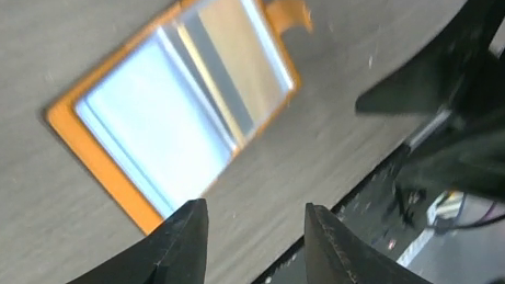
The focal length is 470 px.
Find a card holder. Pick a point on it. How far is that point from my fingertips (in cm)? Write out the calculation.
Where the fingertips would meet: at (251, 207), depth ≈ 14.9 cm
Card holder: at (174, 104), depth ≈ 27.7 cm
Ahead = object depth - fingertip depth = 27.7 - 14.9 = 12.8 cm
Right of the fingertips ≈ -4.8 cm
Down from the fingertips ≈ -4.4 cm
Straight-line distance = √(ahead² + right² + down²) = √(12.8² + (-4.8)² + (-4.4)²) = 14.4 cm
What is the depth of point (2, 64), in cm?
22.0
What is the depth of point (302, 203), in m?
0.39
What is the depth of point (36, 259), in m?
0.24
